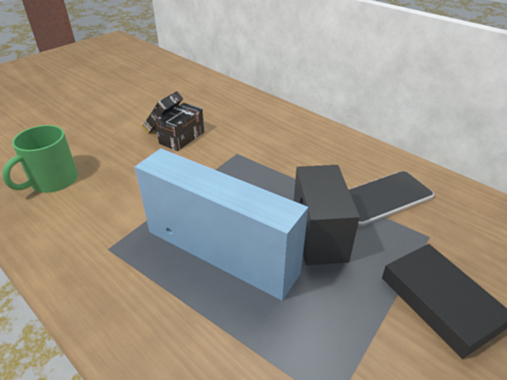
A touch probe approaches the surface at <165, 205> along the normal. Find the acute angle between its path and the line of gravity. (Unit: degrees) 90
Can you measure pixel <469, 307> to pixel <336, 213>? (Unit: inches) 7.0
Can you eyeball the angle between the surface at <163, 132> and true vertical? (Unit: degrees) 0
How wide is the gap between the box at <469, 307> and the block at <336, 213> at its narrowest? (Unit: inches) 1.7
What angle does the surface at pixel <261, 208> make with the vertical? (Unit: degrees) 90
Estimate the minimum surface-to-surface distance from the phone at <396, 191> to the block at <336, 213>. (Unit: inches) 0.4
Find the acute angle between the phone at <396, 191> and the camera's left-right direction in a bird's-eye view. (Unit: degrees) 26
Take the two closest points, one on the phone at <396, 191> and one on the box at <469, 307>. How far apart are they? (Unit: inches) 3.2
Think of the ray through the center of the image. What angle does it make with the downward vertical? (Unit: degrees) 50
